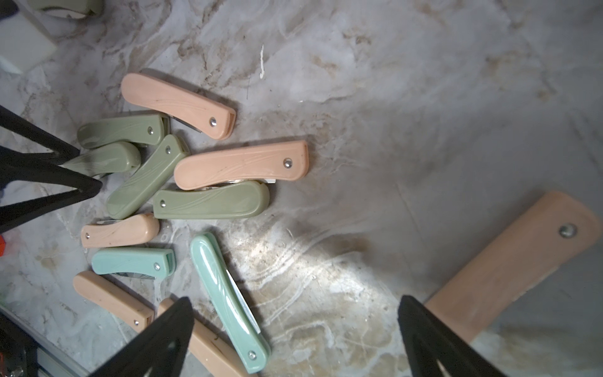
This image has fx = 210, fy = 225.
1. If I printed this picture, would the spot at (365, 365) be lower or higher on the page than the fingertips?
Lower
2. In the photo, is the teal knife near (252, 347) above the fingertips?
No
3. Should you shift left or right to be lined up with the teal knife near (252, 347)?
Left!
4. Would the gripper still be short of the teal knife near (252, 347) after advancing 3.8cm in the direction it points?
no
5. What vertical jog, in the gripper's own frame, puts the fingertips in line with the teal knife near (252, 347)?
Down: 6.6cm
